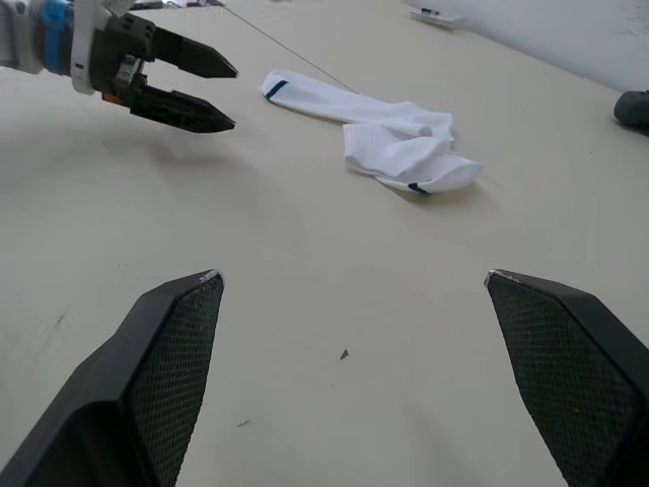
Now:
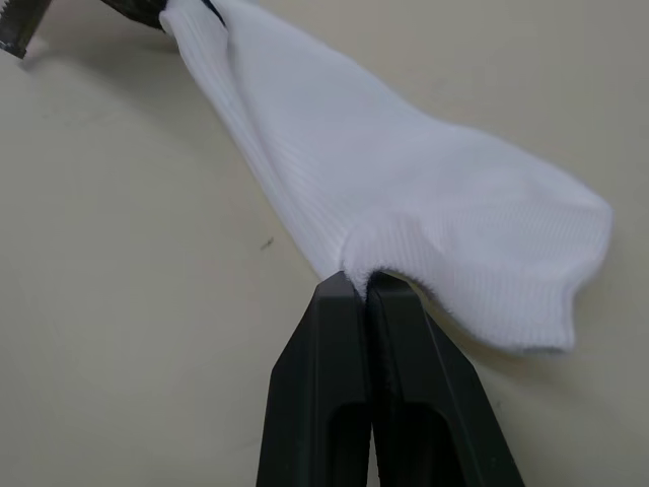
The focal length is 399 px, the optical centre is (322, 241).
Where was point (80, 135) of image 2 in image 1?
[134, 274]
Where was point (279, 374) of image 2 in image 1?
on the gripper
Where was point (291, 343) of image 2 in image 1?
on the gripper
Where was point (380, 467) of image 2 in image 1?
on the gripper
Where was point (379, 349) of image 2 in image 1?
on the gripper
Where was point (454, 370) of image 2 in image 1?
on the gripper
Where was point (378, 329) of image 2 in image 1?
on the gripper
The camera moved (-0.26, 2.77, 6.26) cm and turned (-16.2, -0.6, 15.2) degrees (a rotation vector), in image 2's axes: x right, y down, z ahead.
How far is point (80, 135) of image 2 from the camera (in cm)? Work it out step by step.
In image 1: (134, 274)
Lens distortion: small
Corrected for the turn = (134, 274) rotated by (16.2, 0.6, -15.2) degrees = (139, 210)
Parallax in y = 210 - 135 = 75 px
Pixels from centre = 210 - 241 = -31 px
Depth = (focal length · move down - pixels from centre · move ahead) / parallax = (399 · 2.77 - (-31) · 6.26) / 75 = (1105.23 - (-194.06)) / 75 = 1299.29 / 75 = 17.3 cm
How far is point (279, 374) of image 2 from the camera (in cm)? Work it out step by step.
In image 1: it moves with the camera, so can't triangulate
Estimated depth ≈ 6.4 cm
